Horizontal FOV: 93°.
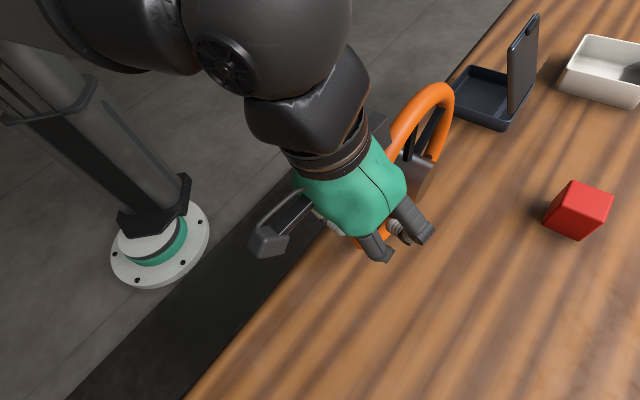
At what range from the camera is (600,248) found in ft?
1.400

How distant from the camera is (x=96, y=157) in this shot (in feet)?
3.743

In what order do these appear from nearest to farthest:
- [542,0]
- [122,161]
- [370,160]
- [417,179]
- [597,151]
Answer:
[370,160], [417,179], [597,151], [542,0], [122,161]

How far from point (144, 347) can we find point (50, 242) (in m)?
0.895

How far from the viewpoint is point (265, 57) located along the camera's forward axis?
11.5 centimetres

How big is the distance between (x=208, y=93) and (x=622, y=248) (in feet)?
7.547

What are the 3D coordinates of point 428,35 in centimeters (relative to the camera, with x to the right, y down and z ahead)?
(79.2, -120.0, 222.6)

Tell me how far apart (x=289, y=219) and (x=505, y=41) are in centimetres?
76.4

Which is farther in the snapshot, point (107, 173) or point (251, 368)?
point (107, 173)

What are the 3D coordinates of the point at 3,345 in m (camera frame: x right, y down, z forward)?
(-1.405, 0.646, 1.354)

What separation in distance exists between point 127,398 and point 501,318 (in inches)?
54.33

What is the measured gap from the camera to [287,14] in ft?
0.351

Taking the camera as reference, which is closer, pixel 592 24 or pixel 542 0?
pixel 592 24

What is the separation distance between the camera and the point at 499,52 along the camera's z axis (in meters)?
0.689

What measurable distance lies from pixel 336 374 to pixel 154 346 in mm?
1187

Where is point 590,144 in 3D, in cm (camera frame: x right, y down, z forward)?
(46.4, -9.5, 52.3)

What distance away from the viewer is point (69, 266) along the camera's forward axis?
1.536 m

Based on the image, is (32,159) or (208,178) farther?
(32,159)

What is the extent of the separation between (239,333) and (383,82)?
1917 millimetres

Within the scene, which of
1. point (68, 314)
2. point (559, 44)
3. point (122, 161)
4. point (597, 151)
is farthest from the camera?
point (68, 314)

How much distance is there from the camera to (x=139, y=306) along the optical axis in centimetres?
137.1

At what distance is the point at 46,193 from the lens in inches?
72.61

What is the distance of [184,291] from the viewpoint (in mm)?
1375
